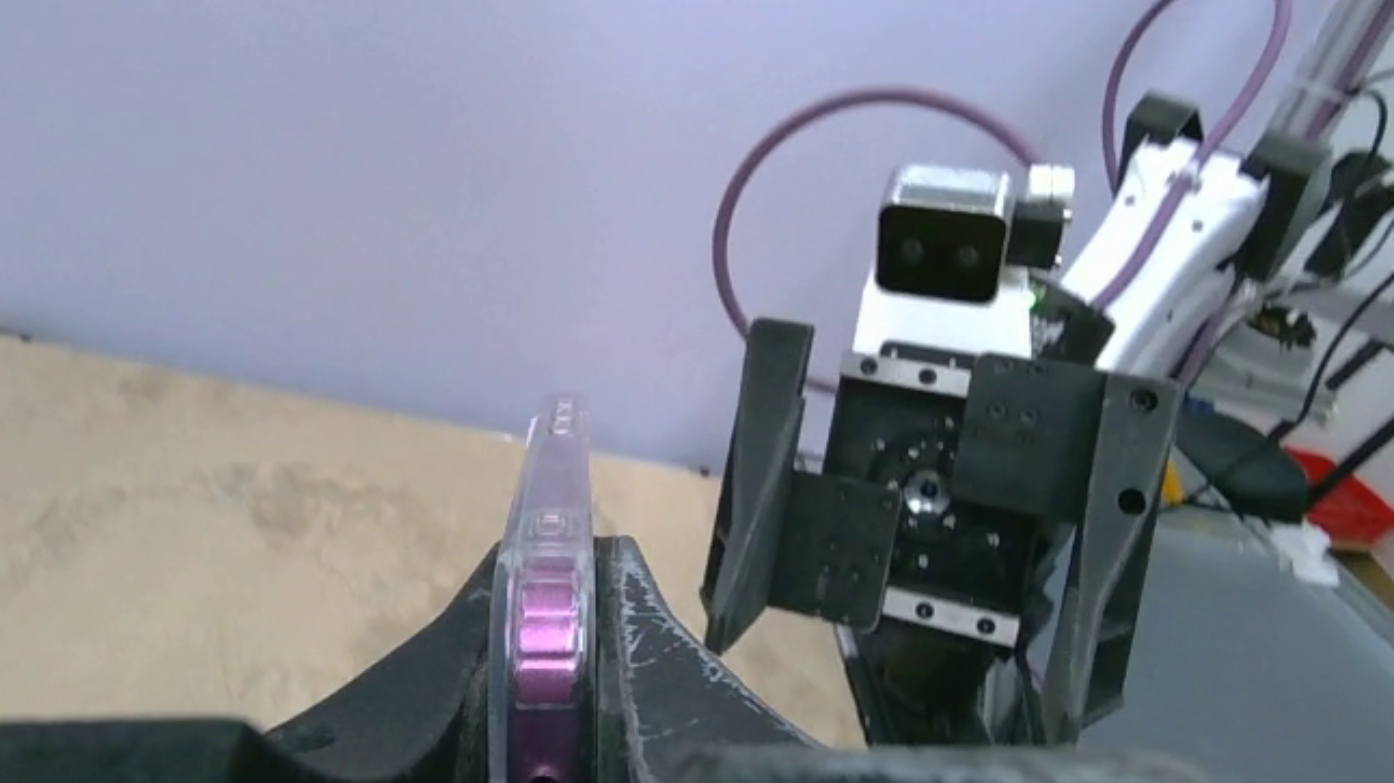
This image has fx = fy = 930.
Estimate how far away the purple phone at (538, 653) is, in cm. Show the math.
Physical size: about 1.1 cm
Edges: (490, 653), (594, 653)
Size in the image = 594 - 490 = 104 px
Distance = focal length * physical size / size in the image = 930 * 1.1 / 104 = 9.8 cm
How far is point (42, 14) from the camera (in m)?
0.70
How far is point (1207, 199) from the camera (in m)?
0.46
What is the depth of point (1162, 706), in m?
0.68
